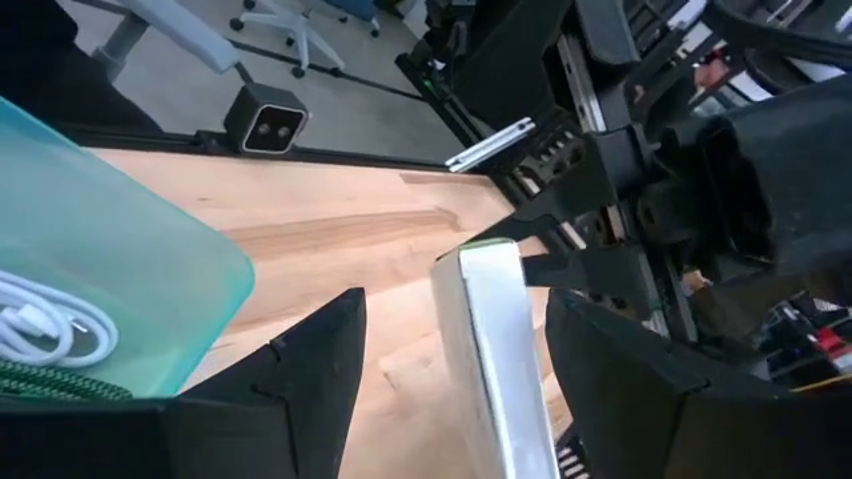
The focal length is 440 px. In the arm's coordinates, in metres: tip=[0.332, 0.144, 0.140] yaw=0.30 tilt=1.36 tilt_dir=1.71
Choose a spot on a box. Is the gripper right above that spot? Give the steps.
Box: pixel (499, 353)
Where the gripper would land: (466, 308)
Offset right in the picture ≈ 0.014 m
Offset up in the picture ≈ -0.004 m
Picture right, in the arm's axes = (cos(yaw), sin(yaw)) = (cos(0.30), sin(0.30)) = (0.955, 0.296)
Picture up, in the arm's axes = (-sin(yaw), cos(yaw)) = (-0.296, 0.955)
Move = offset right × picture right + offset up × picture up = 0.014 × (0.955, 0.296) + (-0.004) × (-0.296, 0.955) = (0.015, 0.000) m
Goal = tip + move = (0.332, 0.144) + (0.015, 0.000) = (0.347, 0.144) m
Length of the move = √(0.015² + 0.000²) = 0.015 m
Lined up (within 0.02 m)? 0.015 < 0.02, so yes
